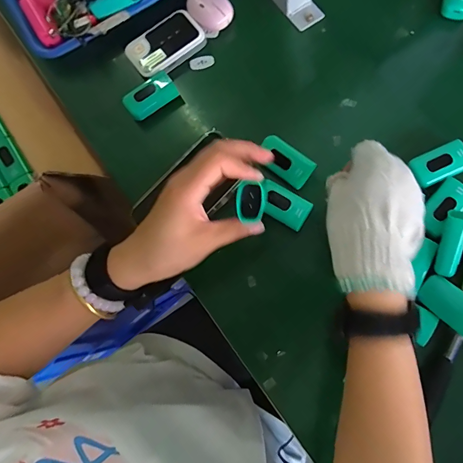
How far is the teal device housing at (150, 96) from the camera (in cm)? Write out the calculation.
Edge pixels: (128, 111), (173, 81)
Physical size ~ 6.8 cm
Size in the image = sqrt((173 - 128)**2 + (111 - 81)**2) = 54 px
Focal length ~ 350 px
Distance from the camera = focal length * physical size / size in the image = 350 * 6.8 / 54 = 44.1 cm
